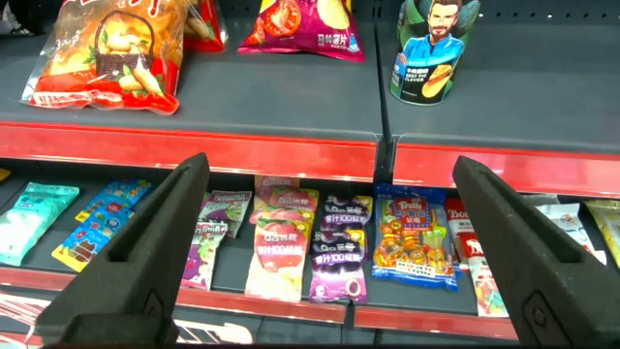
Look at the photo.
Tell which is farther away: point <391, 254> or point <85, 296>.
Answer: Point <391, 254>
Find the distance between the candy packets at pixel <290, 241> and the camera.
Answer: 67.6cm
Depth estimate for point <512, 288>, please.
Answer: 9.2cm
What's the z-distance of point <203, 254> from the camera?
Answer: 68.2cm
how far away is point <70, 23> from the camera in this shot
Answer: 37.9cm
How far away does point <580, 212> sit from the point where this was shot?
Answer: 74.2cm
